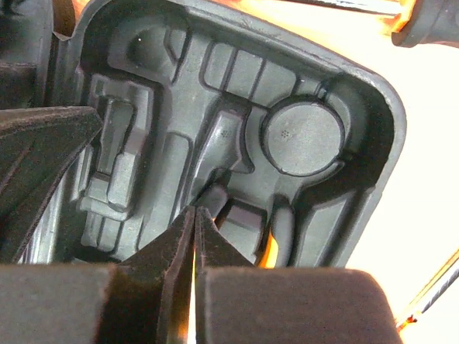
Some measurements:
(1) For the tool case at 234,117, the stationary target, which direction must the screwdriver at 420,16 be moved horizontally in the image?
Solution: Left
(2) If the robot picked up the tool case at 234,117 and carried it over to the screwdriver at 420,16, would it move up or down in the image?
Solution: Up
